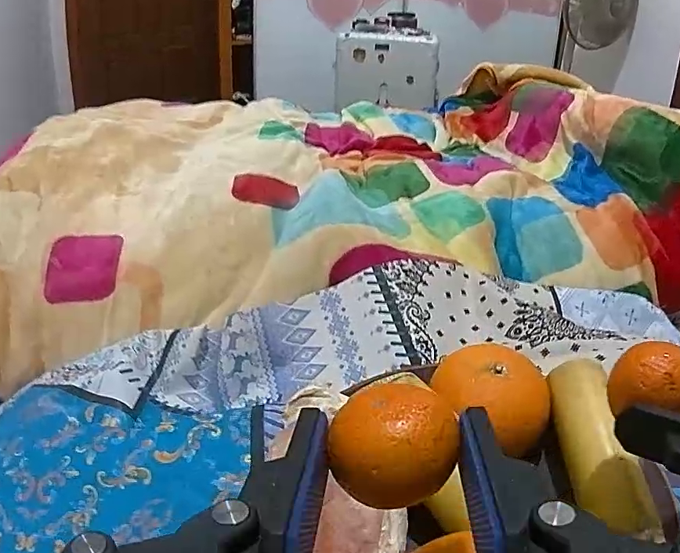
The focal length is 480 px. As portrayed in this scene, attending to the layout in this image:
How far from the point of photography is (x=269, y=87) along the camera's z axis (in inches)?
73.57

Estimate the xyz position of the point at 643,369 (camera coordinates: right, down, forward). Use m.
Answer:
(0.100, 0.030, 0.136)

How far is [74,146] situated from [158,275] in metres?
0.29

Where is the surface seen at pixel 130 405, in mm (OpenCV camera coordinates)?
(-163, 96, 336)

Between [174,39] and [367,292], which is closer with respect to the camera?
[367,292]

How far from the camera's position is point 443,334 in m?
0.38

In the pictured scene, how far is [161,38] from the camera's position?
7.028ft

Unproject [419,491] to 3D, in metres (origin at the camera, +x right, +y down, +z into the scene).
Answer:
(0.017, 0.049, 0.101)

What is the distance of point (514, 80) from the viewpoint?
956 mm

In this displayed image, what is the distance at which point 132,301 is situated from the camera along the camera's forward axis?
431 mm

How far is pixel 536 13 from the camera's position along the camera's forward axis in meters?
1.79

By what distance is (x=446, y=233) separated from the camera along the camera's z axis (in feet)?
1.70

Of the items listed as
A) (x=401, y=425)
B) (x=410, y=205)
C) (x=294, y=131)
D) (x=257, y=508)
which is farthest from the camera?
(x=294, y=131)

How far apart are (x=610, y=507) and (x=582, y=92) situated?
2.530 ft

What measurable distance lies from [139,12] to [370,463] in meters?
2.62

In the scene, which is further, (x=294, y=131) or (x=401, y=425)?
(x=294, y=131)

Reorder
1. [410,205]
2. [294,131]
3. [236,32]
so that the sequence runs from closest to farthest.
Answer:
1. [410,205]
2. [294,131]
3. [236,32]

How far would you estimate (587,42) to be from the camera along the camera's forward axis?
1472 millimetres

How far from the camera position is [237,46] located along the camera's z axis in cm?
179.3

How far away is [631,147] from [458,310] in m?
0.45

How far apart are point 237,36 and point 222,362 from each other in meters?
1.77

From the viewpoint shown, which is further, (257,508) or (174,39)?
(174,39)

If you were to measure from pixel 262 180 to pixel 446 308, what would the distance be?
30.9 cm
